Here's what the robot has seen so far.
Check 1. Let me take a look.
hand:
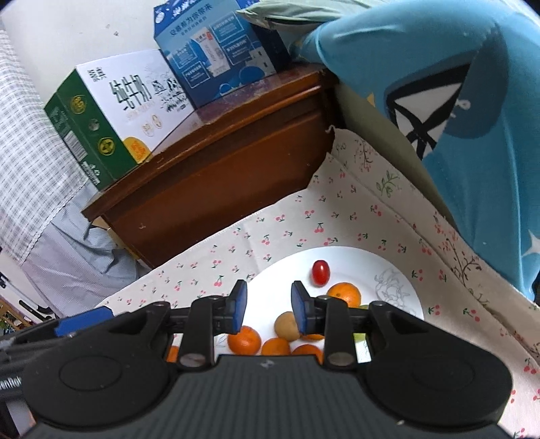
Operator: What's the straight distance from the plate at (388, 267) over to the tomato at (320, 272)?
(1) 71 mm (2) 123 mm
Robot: 1
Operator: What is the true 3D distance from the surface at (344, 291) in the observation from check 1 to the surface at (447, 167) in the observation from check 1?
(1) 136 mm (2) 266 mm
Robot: 1
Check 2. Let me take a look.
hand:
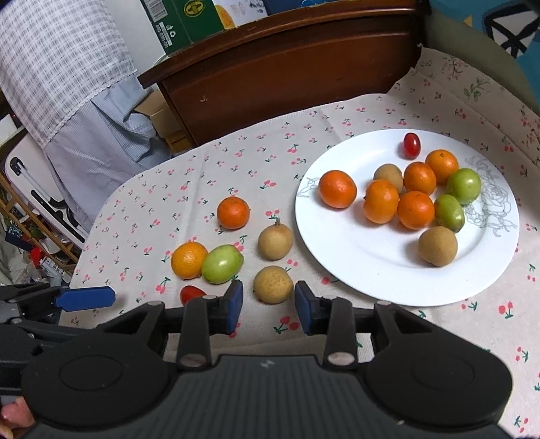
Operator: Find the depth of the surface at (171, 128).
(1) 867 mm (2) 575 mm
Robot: 2
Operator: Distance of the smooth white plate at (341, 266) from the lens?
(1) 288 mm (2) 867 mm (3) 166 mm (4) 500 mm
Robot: 3
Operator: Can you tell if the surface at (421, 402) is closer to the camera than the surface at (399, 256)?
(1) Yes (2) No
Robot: 1
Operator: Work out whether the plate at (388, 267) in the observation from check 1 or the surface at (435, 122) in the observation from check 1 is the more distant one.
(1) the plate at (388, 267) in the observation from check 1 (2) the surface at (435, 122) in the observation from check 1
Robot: 1
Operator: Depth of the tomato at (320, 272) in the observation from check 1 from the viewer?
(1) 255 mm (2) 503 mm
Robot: 1
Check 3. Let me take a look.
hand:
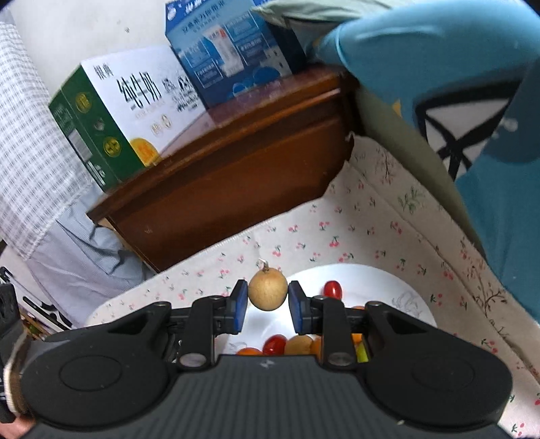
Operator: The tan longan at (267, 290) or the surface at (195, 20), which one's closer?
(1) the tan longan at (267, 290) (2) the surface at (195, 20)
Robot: 1
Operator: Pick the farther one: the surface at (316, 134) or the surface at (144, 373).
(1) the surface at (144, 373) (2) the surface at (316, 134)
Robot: 2
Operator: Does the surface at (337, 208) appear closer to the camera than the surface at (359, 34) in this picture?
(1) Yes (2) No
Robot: 2
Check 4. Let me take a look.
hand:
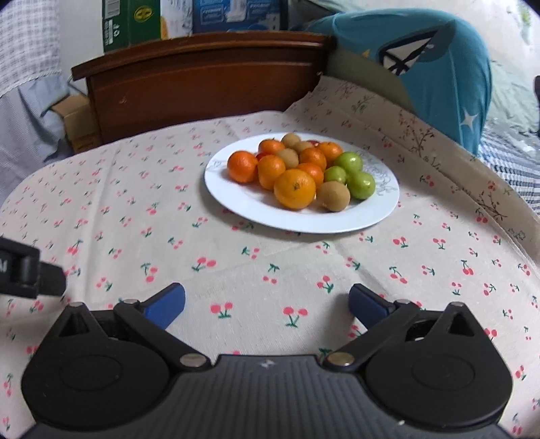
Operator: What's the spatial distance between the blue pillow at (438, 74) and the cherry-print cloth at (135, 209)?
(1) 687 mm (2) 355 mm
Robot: 2
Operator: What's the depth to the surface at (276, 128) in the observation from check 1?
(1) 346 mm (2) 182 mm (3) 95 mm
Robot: 1
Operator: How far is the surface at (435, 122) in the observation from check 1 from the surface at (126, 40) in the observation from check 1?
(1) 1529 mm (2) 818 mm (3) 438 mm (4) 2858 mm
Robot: 2
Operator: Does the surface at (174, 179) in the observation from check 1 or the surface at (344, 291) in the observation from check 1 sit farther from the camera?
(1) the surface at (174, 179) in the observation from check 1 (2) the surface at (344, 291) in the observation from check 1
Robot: 1
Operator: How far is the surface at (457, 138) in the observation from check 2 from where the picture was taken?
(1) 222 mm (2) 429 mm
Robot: 1
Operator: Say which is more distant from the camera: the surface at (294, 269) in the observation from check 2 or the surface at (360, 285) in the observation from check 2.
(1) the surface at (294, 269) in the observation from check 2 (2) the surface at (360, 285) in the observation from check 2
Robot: 1
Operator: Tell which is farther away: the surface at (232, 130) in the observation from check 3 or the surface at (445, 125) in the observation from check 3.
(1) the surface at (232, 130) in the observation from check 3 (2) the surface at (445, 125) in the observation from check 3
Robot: 1
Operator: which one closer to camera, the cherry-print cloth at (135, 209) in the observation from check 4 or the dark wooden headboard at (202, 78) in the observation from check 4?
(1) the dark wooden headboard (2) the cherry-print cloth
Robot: 2
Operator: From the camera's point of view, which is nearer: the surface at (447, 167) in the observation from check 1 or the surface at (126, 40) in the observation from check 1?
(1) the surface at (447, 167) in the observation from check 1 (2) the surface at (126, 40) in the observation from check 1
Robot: 1
